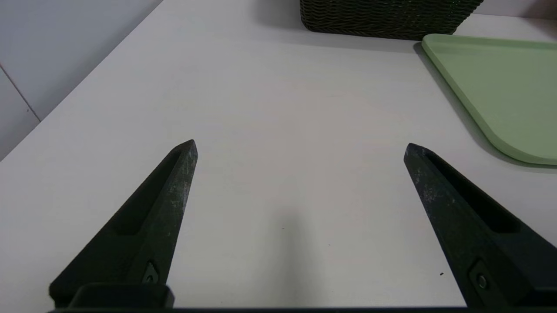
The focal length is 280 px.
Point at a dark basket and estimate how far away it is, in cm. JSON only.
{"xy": [387, 18], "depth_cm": 40.9}
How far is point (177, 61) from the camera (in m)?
0.351
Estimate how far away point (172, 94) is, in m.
0.300
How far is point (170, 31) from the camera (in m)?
0.411
